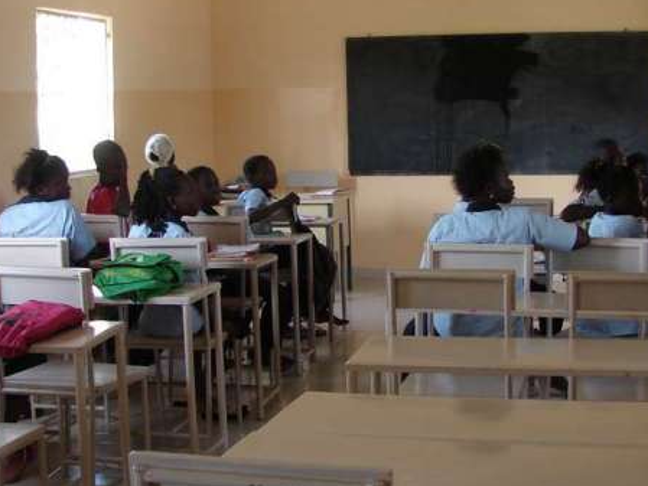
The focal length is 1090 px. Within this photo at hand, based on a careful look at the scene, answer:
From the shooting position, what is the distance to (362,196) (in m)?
9.04

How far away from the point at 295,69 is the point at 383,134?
3.05ft

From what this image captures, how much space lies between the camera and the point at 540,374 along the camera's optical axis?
2.68m

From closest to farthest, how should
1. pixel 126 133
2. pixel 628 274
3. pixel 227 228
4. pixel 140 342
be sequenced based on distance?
pixel 628 274, pixel 140 342, pixel 227 228, pixel 126 133

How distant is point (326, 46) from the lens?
894 cm

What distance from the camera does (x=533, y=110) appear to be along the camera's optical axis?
8.54 m

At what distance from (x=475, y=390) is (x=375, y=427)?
139cm

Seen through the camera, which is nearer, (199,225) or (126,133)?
(199,225)

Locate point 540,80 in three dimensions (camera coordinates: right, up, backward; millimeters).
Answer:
(1714, 1290, -8500)

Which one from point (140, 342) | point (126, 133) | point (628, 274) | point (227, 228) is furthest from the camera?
point (126, 133)

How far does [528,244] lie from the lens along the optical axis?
13.4 feet

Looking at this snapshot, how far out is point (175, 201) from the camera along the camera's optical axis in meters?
5.00

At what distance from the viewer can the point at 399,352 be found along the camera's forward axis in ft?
9.56

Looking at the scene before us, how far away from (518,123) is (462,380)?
525 centimetres

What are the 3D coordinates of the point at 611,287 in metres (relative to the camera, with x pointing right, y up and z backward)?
(0.84, -0.13, -3.16)

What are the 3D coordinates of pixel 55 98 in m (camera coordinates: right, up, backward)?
(-1.71, 0.92, -6.96)

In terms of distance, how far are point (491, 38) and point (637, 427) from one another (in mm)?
6683

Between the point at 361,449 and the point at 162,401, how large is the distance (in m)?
2.98

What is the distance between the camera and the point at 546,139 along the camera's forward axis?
28.0ft

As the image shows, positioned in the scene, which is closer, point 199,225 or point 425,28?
point 199,225

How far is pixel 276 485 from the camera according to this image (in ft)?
5.46

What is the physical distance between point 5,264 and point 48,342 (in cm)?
147

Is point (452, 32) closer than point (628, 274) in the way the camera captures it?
No
